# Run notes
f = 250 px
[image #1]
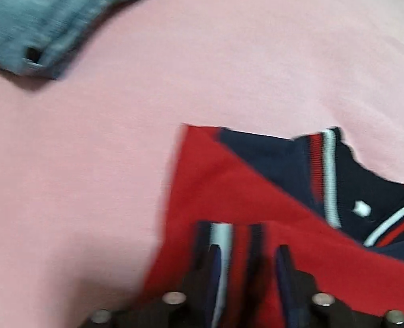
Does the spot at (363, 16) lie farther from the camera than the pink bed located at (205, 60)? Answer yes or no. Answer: Yes
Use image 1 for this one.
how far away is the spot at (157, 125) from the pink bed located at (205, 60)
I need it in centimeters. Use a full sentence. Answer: The real-world distance between the pink bed located at (205, 60) and the spot at (157, 125) is approximately 8.8 centimeters.
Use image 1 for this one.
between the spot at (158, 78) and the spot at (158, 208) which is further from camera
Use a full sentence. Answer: Between the spot at (158, 78) and the spot at (158, 208), the greater distance from the camera belongs to the spot at (158, 78).
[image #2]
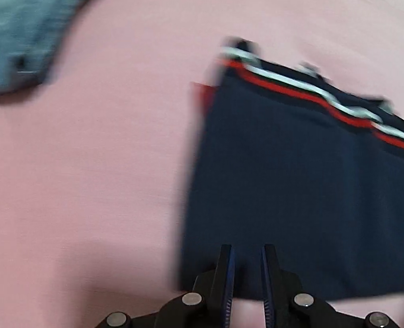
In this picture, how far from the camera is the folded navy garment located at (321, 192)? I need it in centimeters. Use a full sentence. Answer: The folded navy garment located at (321, 192) has a depth from the camera of 16.9 centimeters.
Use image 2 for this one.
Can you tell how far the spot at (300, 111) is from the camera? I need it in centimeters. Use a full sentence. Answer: The distance from the camera to the spot at (300, 111) is 19.4 centimeters.
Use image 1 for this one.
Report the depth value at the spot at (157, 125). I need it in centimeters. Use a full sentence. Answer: In camera coordinates, the spot at (157, 125) has a depth of 19.0 centimeters.
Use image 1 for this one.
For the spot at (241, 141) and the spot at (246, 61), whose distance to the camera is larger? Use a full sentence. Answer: Of the spot at (241, 141) and the spot at (246, 61), the more distant from the viewpoint is the spot at (246, 61).
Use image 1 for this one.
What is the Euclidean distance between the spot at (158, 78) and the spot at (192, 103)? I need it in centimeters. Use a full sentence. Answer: Going straight from the spot at (158, 78) to the spot at (192, 103) covers 4.4 centimeters.
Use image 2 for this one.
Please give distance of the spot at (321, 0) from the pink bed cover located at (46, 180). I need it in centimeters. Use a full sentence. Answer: The vector from the spot at (321, 0) to the pink bed cover located at (46, 180) has a length of 45.5 centimeters.
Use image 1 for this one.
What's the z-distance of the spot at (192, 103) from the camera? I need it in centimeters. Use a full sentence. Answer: Looking through the camera, the spot at (192, 103) is about 20.2 centimeters away.
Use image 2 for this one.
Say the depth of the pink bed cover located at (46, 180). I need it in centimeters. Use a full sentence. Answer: The estimated depth of the pink bed cover located at (46, 180) from the camera is 17.2 centimeters.
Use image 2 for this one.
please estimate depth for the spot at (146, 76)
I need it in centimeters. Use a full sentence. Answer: The image puts the spot at (146, 76) at a depth of 21.4 centimeters.
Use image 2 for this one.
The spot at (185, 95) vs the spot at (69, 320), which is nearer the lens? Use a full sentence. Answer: Between the spot at (69, 320) and the spot at (185, 95), the nearer to the camera turns out to be the spot at (69, 320).
